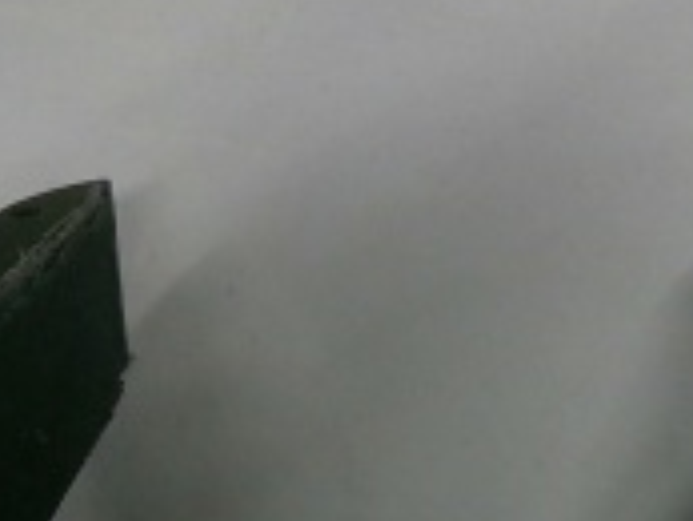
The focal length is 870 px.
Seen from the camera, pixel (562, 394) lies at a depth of 10.8 cm.
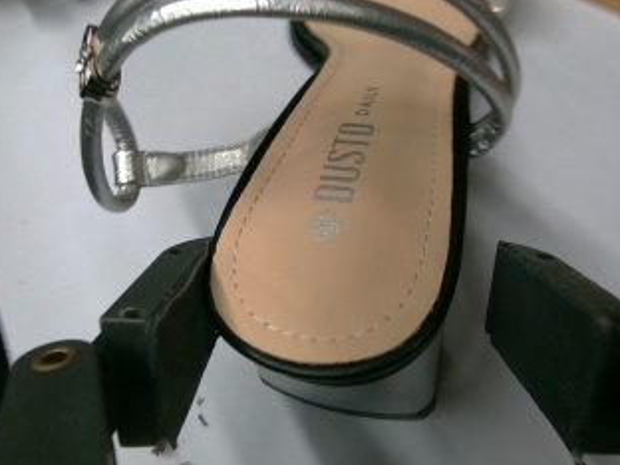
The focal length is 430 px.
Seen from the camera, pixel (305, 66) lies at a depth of 19.1 cm.
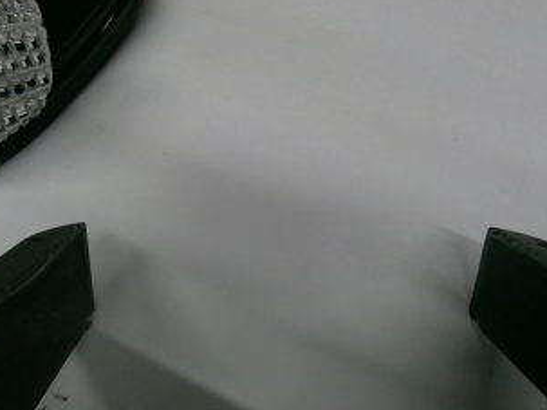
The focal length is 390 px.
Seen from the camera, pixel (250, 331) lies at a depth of 9.5 cm.
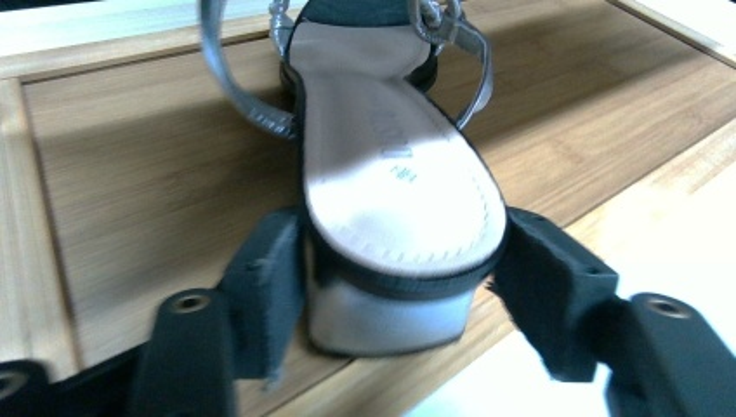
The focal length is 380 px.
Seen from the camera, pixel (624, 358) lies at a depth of 6.4 cm.
